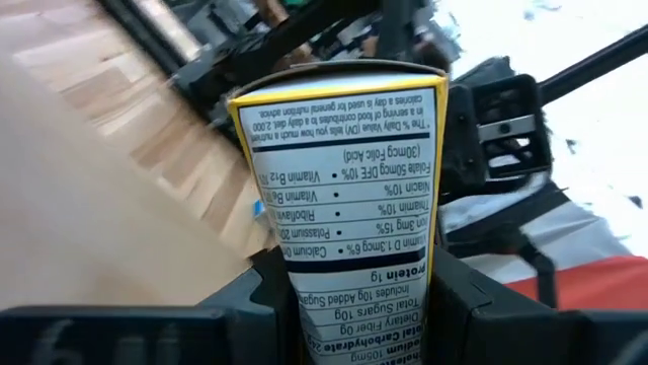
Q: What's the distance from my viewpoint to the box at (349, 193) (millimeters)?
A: ~64 millimeters.
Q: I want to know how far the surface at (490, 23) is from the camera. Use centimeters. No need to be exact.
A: ~381 centimeters.
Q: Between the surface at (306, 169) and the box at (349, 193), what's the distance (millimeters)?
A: ~10 millimeters.
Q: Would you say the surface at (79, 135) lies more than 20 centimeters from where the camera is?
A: Yes.
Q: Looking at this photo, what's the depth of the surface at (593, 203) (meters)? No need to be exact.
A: ~3.29 meters.
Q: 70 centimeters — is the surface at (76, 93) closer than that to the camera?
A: Yes.
